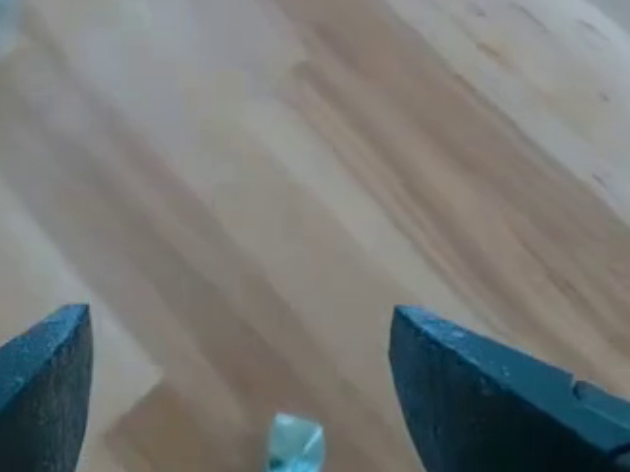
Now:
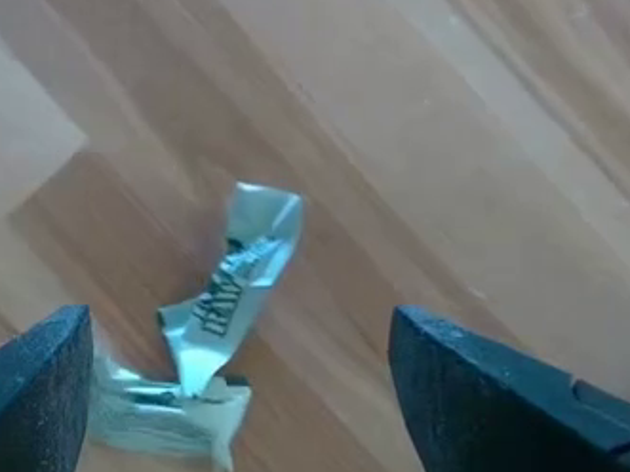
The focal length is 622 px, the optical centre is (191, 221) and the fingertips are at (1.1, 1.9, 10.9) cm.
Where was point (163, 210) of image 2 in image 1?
[221, 432]
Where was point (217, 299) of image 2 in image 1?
out of view
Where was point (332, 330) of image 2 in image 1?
out of view
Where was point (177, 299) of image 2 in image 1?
out of view
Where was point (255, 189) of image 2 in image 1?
[290, 420]
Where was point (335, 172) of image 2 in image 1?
[352, 405]
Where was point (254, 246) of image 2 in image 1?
[289, 465]
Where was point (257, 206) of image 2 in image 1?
[292, 432]
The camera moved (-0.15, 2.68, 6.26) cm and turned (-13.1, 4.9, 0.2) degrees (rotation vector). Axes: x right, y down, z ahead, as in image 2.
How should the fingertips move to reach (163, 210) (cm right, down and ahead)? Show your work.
In image 1: (221, 432)
Lens distortion: small
Corrected for the turn = (221, 432) rotated by (13.1, -4.9, -0.2) degrees = (168, 282)
Disparity in y = 282 - 210 = 72 px
Pixels from centre = 282 - 221 = 61 px
Depth = (focal length * move down - pixels from centre * move ahead) / disparity = (622 * 2.68 - 61 * 6.26) / 72 = (1666.96 - 381.86) / 72 = 1285.1 / 72 = 17.8 cm
Right of the camera = (x - centre x) * depth / focal length = (163 - 191) * 17.8 / 622 = -0.8 cm
Down from the camera = (y - centre y) * depth / focal length = (210 - 221) * 17.8 / 622 = -0.3 cm
From the fingertips = (right, down, depth) - fingertips = (-0.8, -0.3, 17.8) - (1.1, 1.9, 10.9) = (-1.9, -2.2, 6.9) cm
Between the fingers? no
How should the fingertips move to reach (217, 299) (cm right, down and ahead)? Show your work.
In image 1: out of view, so can't triangulate
Depth by eye ≈ 16.2 cm
Right of the camera = (x - centre x) * depth / focal length = (217 - 191) * 16.2 / 622 = 0.7 cm
Down from the camera = (y - centre y) * depth / focal length = (299 - 221) * 16.2 / 622 = 2.0 cm
From the fingertips = (right, down, depth) - fingertips = (0.7, 2.0, 16.2) - (1.1, 1.9, 10.9) = (-0.4, 0.1, 5.3) cm
Between the fingers? no
